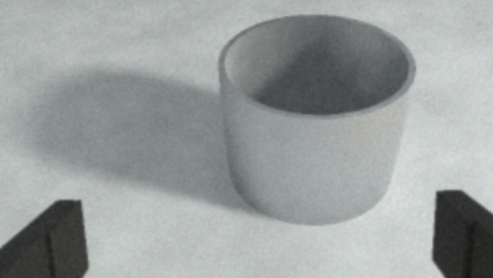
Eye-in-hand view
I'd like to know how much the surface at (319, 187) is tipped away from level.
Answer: about 88°
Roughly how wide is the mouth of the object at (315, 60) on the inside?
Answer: about 11.4 cm
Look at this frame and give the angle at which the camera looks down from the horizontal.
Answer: about 39°
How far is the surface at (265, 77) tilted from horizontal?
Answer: about 89°
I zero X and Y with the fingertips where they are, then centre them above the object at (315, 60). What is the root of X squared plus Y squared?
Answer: about 20.9 cm
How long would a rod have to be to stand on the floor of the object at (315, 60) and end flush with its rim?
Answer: about 8.5 cm
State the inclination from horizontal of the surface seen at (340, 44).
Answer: about 90°
